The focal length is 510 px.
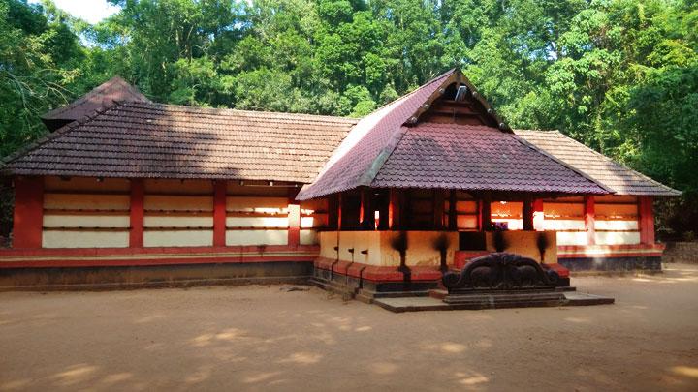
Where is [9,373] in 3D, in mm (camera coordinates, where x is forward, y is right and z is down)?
(5383, -3565, 1861)

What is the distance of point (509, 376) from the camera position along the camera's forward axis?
17.4ft

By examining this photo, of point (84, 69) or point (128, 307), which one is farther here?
point (84, 69)

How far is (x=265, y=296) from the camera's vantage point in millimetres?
12117

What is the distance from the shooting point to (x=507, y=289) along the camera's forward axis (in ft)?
33.2

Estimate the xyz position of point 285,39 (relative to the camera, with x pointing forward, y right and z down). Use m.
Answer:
(38.12, -4.72, -11.67)

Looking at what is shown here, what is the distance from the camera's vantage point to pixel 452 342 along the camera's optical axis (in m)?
6.87

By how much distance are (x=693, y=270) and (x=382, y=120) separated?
13161 millimetres

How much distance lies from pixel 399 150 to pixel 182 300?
585 centimetres

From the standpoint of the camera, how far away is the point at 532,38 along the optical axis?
3766cm

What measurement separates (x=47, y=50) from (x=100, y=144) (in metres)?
18.7

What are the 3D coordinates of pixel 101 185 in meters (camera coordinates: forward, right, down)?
(13.54, -6.54, -0.28)

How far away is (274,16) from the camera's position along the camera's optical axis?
43.2 metres

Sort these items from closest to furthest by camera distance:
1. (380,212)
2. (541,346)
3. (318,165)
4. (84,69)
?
(541,346), (380,212), (318,165), (84,69)

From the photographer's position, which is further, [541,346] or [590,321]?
[590,321]

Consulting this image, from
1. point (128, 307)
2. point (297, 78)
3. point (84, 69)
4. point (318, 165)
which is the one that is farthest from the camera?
point (297, 78)

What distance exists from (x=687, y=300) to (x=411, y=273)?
599 cm

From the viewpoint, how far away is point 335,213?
49.2 feet

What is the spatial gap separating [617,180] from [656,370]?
13.1m

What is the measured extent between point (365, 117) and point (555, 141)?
23.4ft

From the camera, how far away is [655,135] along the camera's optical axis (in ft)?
65.7

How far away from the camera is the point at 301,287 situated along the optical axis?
13.7m

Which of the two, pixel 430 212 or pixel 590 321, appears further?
pixel 430 212
